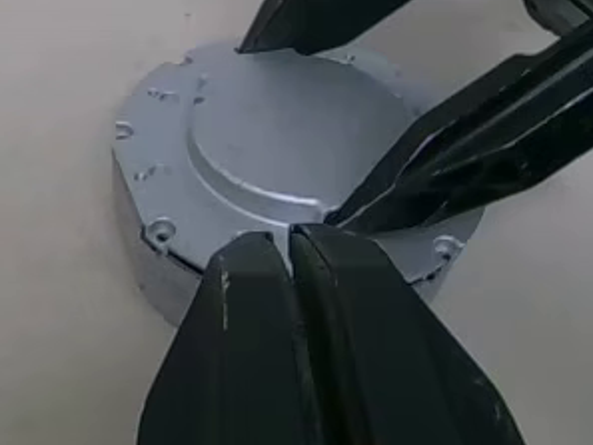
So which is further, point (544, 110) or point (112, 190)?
point (112, 190)
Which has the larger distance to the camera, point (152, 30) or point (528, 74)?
point (152, 30)
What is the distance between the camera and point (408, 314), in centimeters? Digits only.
7.5
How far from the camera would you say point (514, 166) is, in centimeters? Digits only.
15.8
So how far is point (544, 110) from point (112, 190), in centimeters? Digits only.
10.6
